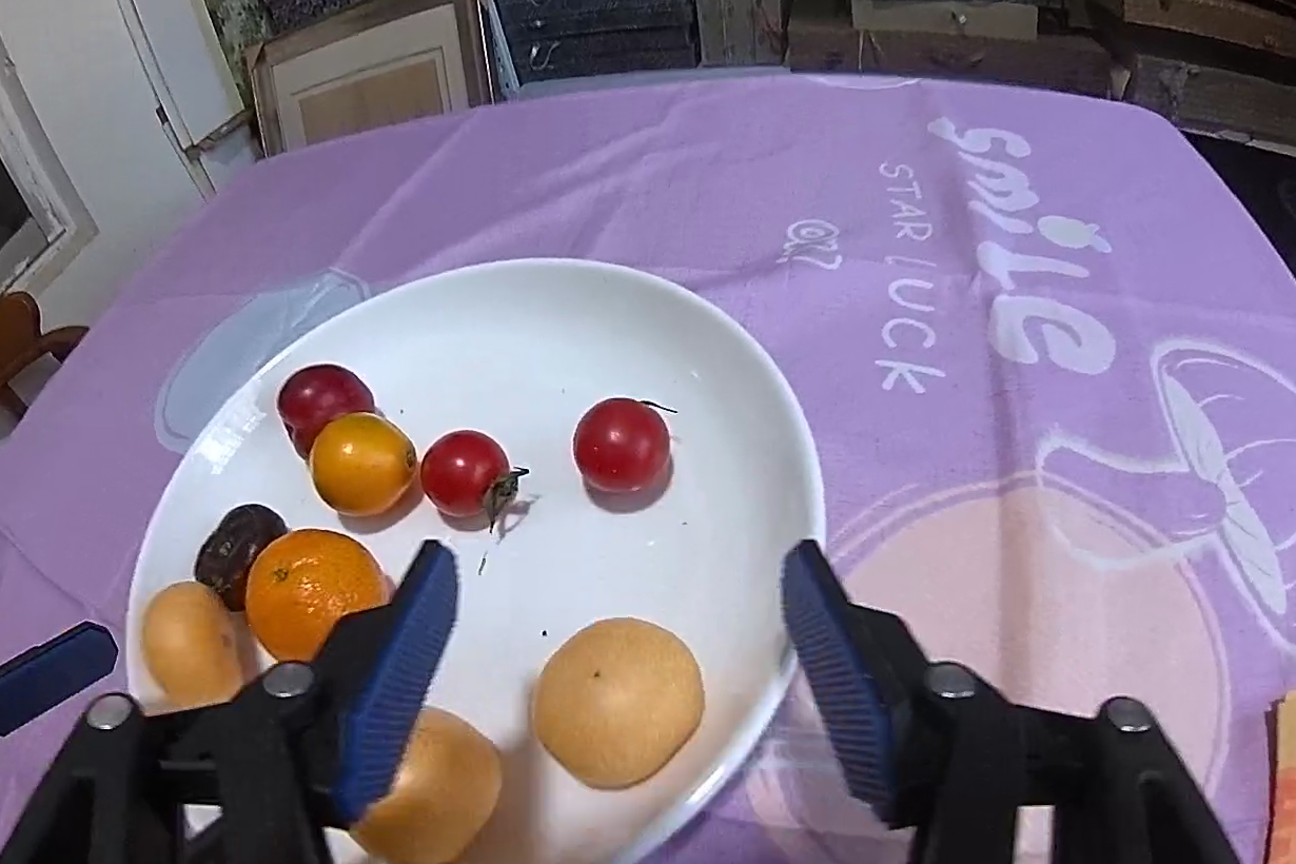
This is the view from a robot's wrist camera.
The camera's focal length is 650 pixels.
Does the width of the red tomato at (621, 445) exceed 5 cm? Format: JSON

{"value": false}

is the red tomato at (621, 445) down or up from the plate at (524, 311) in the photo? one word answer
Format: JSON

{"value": "down"}

